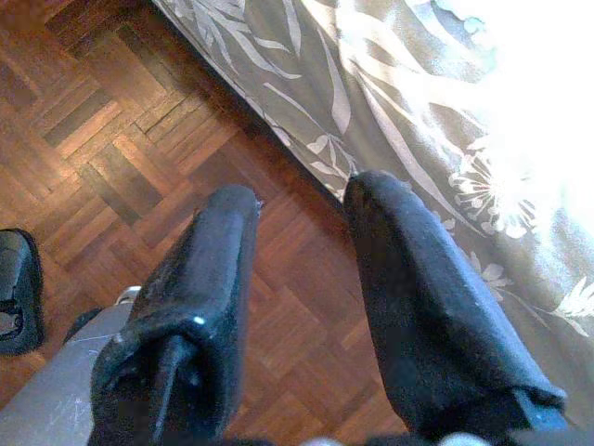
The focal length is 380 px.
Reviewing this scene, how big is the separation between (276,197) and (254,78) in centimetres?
30.7

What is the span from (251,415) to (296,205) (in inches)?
16.73

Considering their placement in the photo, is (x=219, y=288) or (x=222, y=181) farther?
(x=222, y=181)

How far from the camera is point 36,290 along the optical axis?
2.062ft

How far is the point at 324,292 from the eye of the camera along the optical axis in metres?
0.726

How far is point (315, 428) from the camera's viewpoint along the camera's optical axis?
745mm

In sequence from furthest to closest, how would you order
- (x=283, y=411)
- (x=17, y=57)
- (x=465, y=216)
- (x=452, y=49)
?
(x=283, y=411) > (x=17, y=57) > (x=465, y=216) > (x=452, y=49)

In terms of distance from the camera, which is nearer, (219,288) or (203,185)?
(219,288)

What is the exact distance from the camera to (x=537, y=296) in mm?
335

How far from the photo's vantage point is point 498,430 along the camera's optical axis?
0.192ft

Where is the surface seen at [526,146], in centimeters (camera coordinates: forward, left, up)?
(27.7, -17.6, 5.4)

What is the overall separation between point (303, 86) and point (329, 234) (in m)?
0.396

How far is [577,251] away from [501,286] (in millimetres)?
71

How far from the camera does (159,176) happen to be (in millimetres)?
670

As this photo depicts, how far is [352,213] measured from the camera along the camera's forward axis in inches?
4.04

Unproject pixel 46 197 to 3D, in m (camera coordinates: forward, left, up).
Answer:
(0.650, 0.432, 0.036)

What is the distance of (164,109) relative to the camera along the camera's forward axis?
2.165 feet

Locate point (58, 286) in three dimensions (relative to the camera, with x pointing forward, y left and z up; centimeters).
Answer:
(65.5, 41.5, -12.2)

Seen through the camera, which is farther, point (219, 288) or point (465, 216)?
point (465, 216)

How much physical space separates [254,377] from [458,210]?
563 millimetres

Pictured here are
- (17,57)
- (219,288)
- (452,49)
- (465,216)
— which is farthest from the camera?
(17,57)

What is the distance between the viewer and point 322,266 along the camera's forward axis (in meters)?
0.718

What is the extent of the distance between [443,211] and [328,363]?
513mm
